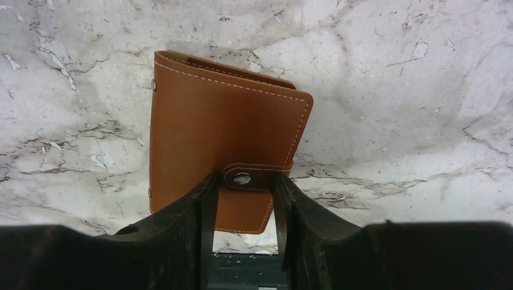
Left/right offset of the brown card holder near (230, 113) with respect to the end effector in millimeters? Reply in plain English. For the fingers to line up with the brown card holder, the hand should shift 6 millimetres to the left.
What is the remaining forward travel for the fingers to reach the brown card holder in millimeters? Reply in plain English. Moving straight along its axis, the tool tip reaches the level of the brown card holder after 13 millimetres.
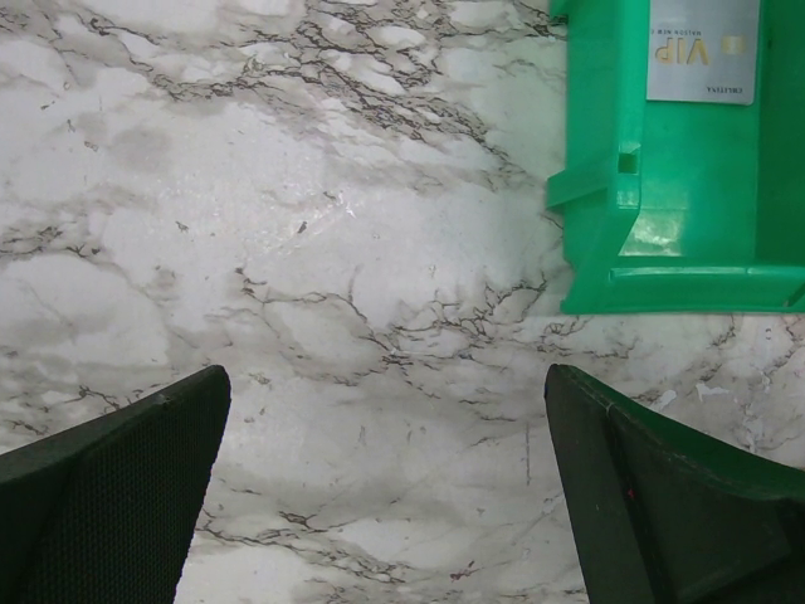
Left/right offset of the gold VIP card with respect to the end effector in millimeters? Reply in plain English. For the fingers to line up with the gold VIP card, the hand should shift 148 millimetres to the right.
What is the remaining forward travel for the fingers to reach the gold VIP card in millimeters? Reply in plain English. Moving straight along its axis, the tool tip reaches the level of the gold VIP card after 187 millimetres.
